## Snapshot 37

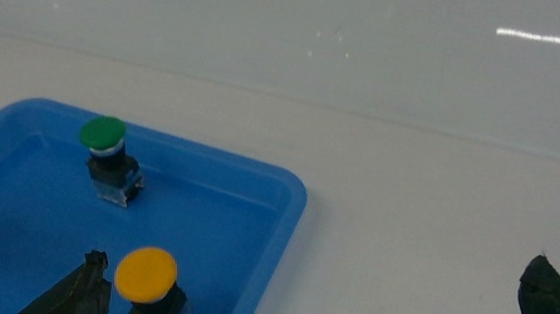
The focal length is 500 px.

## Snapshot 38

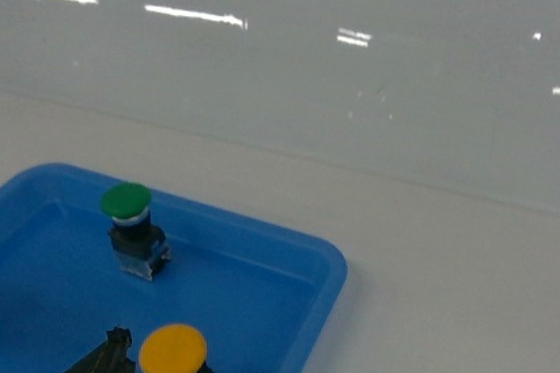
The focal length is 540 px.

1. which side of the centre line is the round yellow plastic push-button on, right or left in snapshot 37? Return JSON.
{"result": "left"}
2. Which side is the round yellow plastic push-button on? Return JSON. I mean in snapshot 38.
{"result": "left"}
